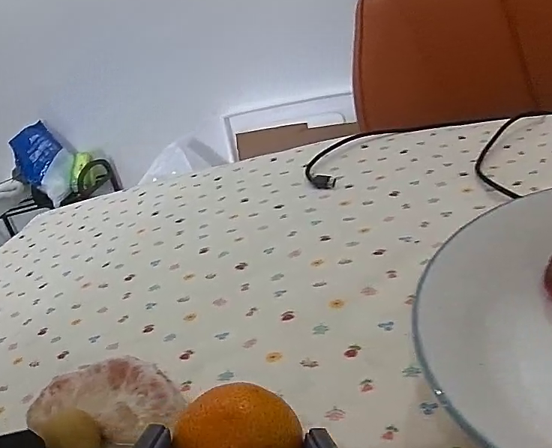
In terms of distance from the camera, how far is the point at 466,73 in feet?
1.96

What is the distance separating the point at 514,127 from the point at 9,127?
2.00 m

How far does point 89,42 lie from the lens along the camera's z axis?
5.883ft

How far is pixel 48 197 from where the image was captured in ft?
6.09

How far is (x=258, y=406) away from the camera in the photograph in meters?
0.13

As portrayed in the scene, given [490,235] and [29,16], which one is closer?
[490,235]

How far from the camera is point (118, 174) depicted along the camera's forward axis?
2.00m

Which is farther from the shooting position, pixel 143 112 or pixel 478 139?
pixel 143 112

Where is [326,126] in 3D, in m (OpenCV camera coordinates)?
(0.155, -0.301, 1.700)

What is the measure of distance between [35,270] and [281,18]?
1.38m

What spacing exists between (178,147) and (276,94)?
0.35 m

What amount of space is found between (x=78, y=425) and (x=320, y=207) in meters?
0.24

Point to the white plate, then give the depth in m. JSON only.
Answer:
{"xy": [465, 275], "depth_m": 0.229}

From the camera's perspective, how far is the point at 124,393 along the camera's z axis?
23.6 cm

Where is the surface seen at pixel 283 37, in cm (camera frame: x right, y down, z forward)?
(2.9, -58.1, 167.1)

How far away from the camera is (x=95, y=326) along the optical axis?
340 millimetres

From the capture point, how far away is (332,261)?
1.082 feet

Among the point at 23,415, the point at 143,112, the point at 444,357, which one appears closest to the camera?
the point at 444,357
